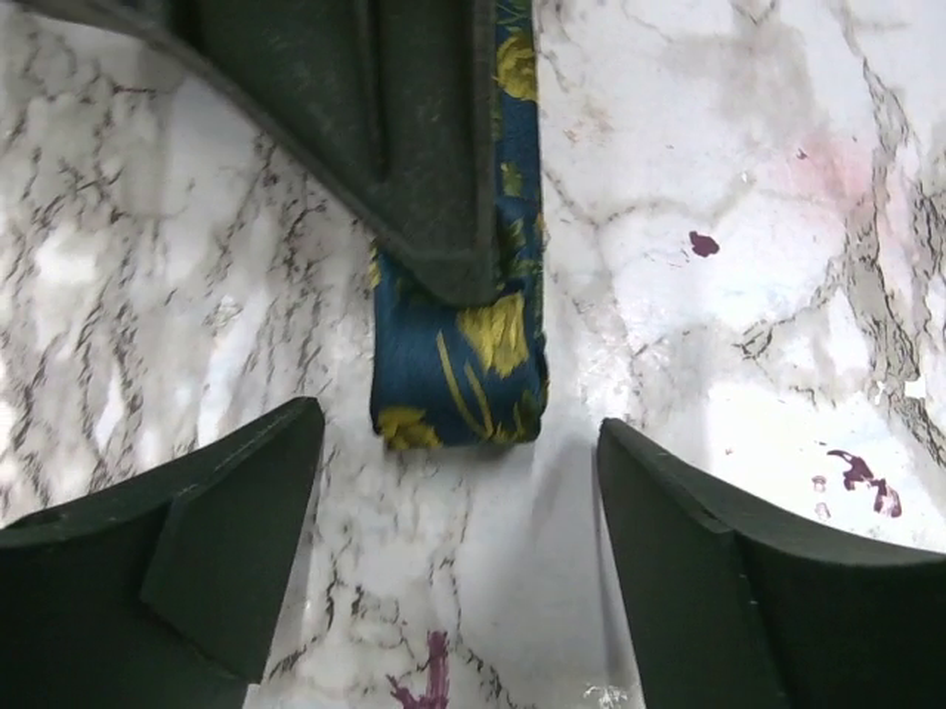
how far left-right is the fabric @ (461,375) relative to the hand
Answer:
right 0.003 meters
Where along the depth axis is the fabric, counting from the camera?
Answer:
about 0.129 meters
